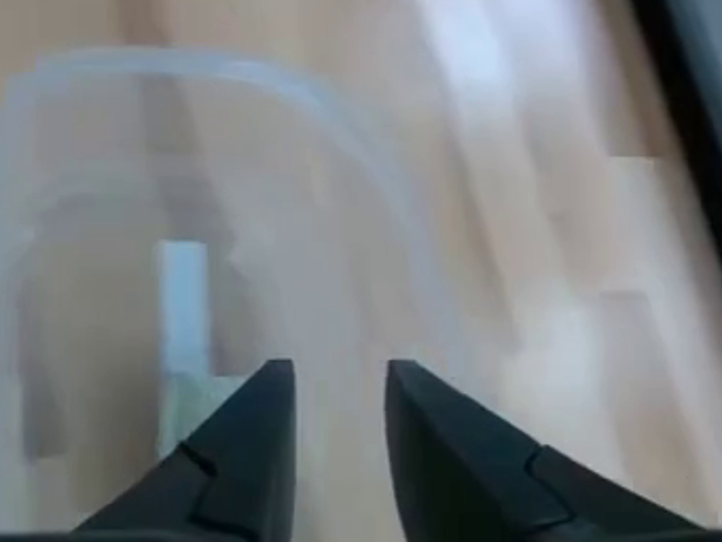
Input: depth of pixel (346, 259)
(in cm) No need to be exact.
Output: Pixel (346, 259) sits about 20 cm away.
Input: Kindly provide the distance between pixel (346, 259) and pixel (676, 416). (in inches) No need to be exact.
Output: My estimate is 6 in.
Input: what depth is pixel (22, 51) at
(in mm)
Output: That's 168 mm.
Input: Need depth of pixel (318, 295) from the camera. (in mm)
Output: Roughly 195 mm.
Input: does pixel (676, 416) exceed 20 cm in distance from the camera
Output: Yep
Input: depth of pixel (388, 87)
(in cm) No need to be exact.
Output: Around 23 cm.
